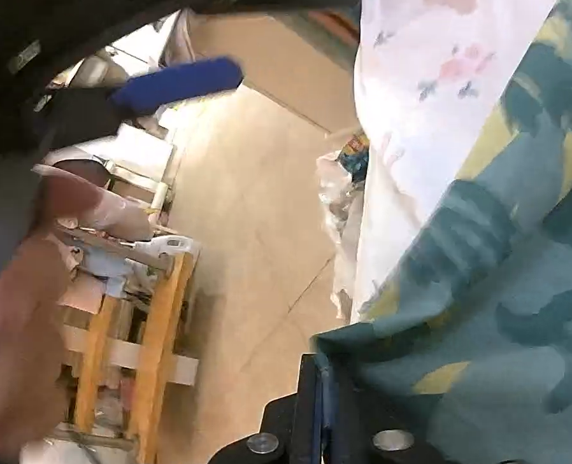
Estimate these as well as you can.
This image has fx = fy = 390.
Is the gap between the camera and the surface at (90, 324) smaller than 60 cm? No.
